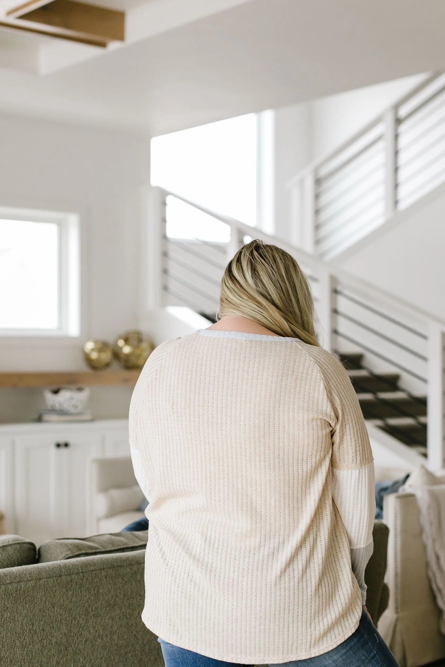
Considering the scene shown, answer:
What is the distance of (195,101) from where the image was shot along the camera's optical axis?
5372 millimetres

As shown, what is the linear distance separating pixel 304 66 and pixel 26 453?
2.83 meters

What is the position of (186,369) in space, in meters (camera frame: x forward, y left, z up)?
(1.45, 0.06, -0.06)

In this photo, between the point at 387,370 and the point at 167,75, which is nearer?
the point at 167,75

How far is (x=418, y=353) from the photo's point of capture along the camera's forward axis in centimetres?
653

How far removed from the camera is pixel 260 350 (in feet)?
4.64

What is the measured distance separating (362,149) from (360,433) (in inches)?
252

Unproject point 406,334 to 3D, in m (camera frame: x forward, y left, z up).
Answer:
(6.61, -1.42, -0.01)

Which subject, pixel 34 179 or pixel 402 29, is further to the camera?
pixel 34 179

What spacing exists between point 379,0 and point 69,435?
3.25 m

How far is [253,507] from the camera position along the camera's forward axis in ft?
4.49

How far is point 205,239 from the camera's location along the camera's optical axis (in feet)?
26.8

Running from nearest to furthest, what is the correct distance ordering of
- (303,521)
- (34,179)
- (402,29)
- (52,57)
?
1. (303,521)
2. (402,29)
3. (52,57)
4. (34,179)

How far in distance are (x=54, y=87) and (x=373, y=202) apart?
11.7 ft

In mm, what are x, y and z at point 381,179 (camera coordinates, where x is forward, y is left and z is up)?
(8348, -1538, 1485)

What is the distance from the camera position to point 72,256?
6.20 m

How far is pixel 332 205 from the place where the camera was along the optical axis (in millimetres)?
9069

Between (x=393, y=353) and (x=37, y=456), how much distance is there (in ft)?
9.48

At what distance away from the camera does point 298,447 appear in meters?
1.38

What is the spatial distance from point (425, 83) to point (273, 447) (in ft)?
19.4

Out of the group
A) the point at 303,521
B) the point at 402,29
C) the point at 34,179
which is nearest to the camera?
the point at 303,521

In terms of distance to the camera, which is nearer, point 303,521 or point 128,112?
point 303,521

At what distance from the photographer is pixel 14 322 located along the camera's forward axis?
6.12m
